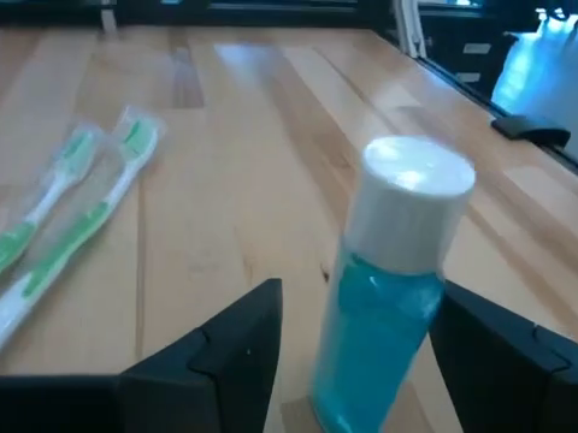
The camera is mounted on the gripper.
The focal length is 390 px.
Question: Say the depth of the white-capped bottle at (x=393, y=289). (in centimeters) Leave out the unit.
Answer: 7.8

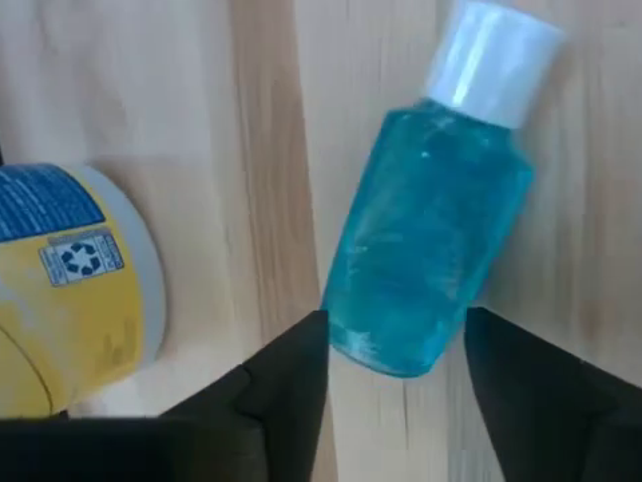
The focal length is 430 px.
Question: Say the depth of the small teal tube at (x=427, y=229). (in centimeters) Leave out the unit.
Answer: 9.3

